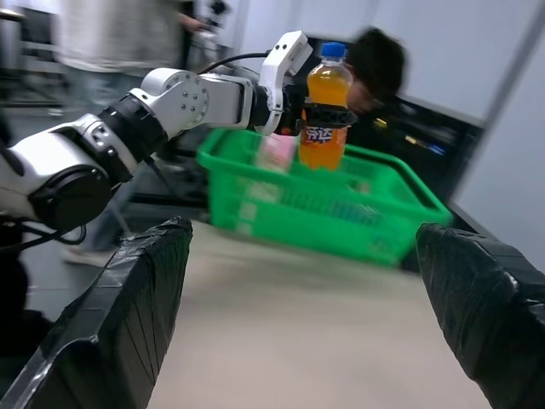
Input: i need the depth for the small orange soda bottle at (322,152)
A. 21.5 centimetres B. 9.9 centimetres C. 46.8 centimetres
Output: C
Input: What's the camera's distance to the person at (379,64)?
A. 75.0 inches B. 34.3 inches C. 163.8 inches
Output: B
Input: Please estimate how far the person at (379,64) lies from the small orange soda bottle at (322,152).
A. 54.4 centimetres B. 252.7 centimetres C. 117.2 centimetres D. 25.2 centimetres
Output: A
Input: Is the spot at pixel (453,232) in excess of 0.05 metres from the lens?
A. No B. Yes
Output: B
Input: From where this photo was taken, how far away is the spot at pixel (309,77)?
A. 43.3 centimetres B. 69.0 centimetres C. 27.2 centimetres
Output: A
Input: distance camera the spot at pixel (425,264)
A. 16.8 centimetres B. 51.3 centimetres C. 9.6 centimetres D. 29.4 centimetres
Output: C
